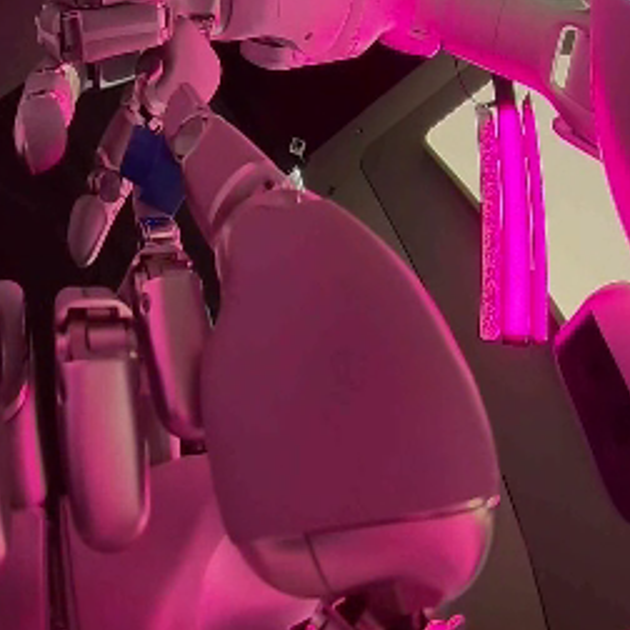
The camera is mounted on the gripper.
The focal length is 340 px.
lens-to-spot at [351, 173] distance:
2669mm.
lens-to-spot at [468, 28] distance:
350mm.
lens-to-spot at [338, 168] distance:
2794mm.
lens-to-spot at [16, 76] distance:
295mm.
